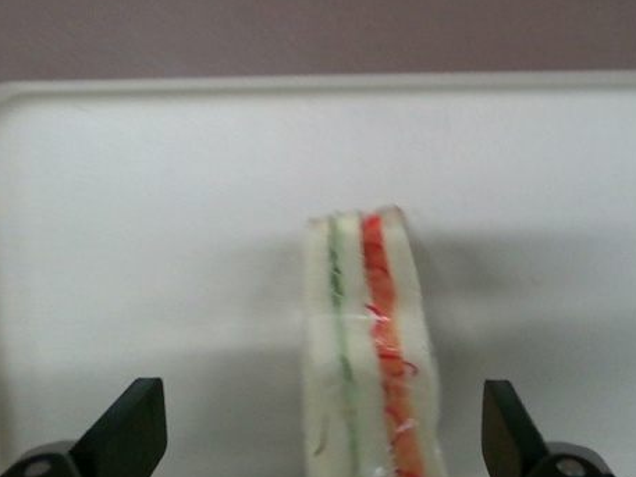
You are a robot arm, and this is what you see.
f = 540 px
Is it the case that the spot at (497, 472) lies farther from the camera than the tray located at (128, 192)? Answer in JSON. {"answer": false}
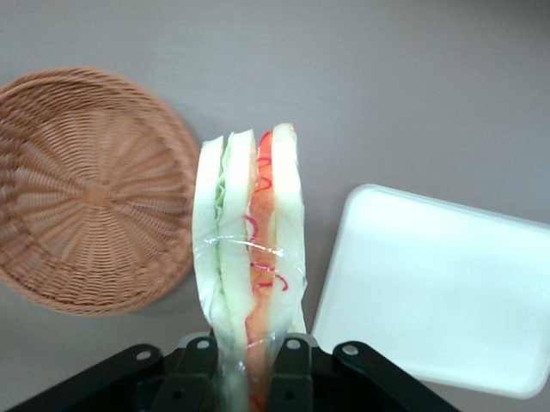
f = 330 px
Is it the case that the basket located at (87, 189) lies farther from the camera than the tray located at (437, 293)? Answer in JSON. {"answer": false}
